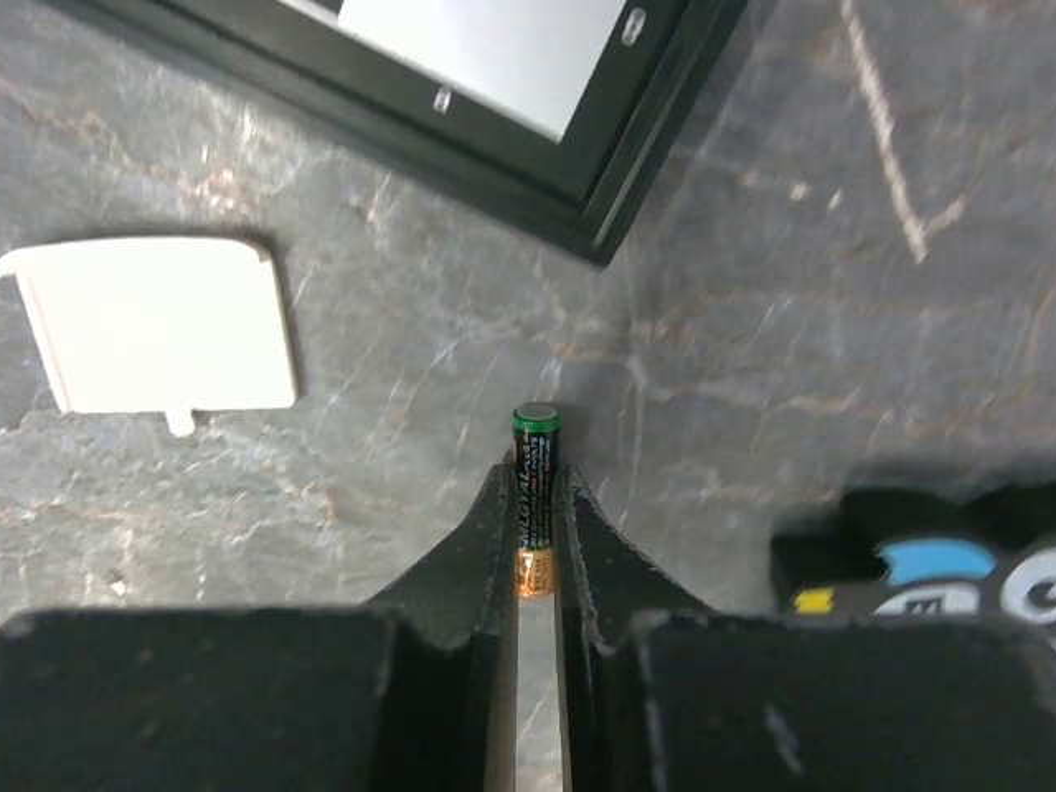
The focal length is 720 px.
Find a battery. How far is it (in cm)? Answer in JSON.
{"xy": [537, 416], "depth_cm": 14.3}
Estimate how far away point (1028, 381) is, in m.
0.144
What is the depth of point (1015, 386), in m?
0.144
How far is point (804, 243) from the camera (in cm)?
13.3
